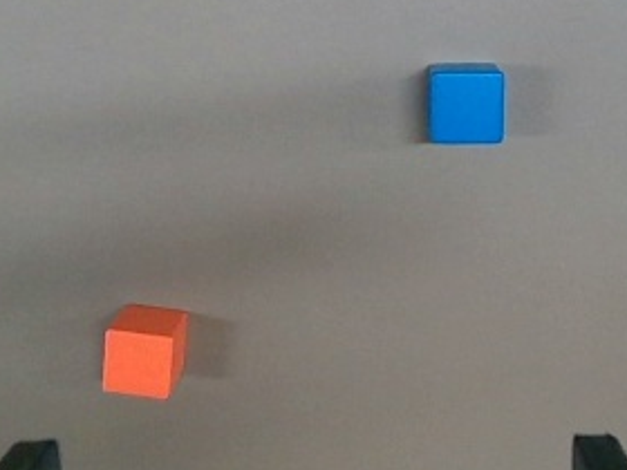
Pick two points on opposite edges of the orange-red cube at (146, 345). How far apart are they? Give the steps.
Physical size ≈ 6.7 cm
Endpoints: (140, 398), (151, 307)
Apparent size = √((151 − 140)² + (398 − 307)²) = 92 px
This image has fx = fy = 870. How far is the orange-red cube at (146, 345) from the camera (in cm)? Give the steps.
Distance from the camera = focal length × physical size ÷ apparent size = 870 × 6.7 ÷ 92 = 63.4 cm
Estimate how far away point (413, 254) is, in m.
0.658
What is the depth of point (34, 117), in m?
0.645
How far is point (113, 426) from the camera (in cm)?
69.4
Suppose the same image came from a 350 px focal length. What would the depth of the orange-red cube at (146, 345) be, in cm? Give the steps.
Distance from the camera = focal length × physical size ÷ apparent size = 350 × 6.7 ÷ 92 = 25.5 cm
